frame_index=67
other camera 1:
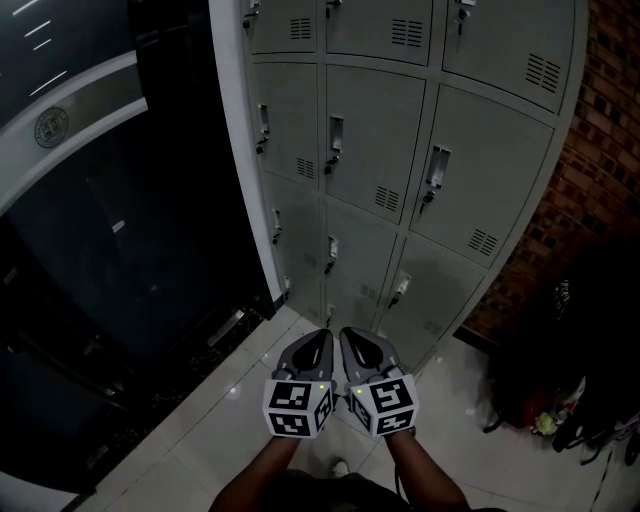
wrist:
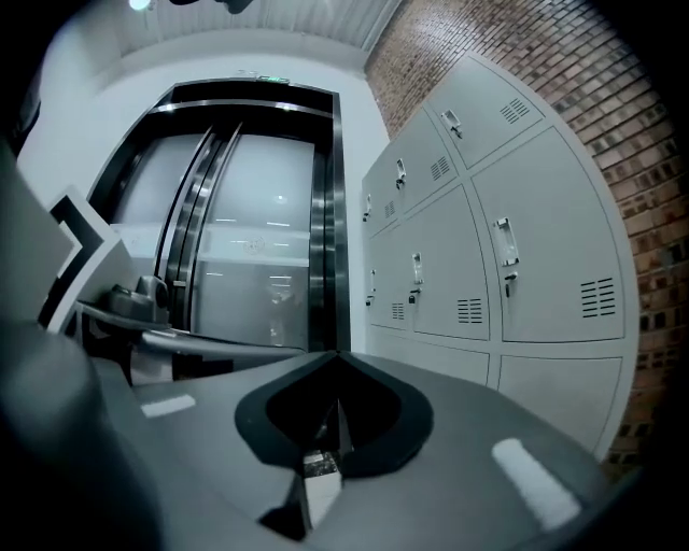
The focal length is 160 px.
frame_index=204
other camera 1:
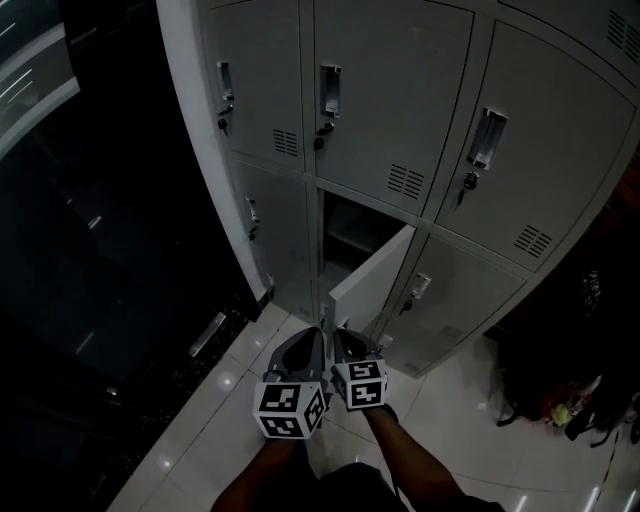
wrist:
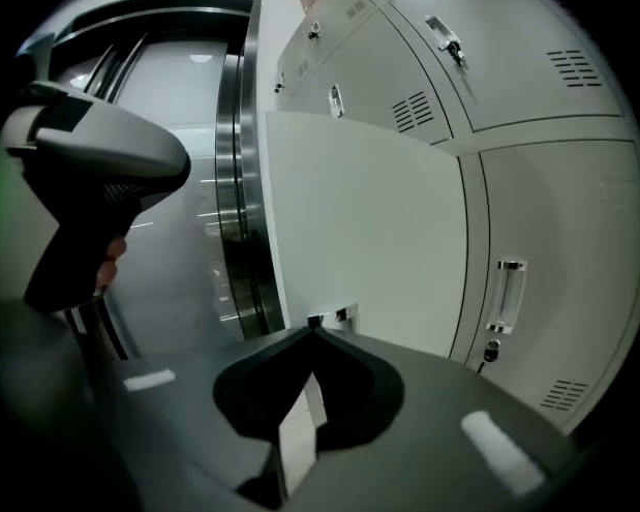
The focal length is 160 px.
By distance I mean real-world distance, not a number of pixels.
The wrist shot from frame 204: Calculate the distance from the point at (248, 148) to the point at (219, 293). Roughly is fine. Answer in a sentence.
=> My estimate is 67 cm.
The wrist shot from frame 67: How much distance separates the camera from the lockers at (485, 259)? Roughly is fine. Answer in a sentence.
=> The lockers at (485, 259) sit about 31 cm away.
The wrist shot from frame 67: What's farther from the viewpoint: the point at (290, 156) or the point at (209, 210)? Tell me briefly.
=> the point at (290, 156)
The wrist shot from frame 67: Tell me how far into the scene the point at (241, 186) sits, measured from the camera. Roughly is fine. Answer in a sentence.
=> Its depth is about 93 cm.
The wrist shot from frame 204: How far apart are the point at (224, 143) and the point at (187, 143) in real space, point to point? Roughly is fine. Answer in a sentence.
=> It comes to 19 cm.
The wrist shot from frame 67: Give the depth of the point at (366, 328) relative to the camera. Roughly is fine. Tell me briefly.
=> Roughly 81 cm.
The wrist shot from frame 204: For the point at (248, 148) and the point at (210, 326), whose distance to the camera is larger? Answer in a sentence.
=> The point at (210, 326), it's more distant.
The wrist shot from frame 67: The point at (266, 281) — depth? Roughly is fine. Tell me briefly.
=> Maybe 88 cm.
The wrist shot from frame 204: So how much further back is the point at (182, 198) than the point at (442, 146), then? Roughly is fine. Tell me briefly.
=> Looks like 39 cm.
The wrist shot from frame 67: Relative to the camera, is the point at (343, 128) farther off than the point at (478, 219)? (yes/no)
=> yes
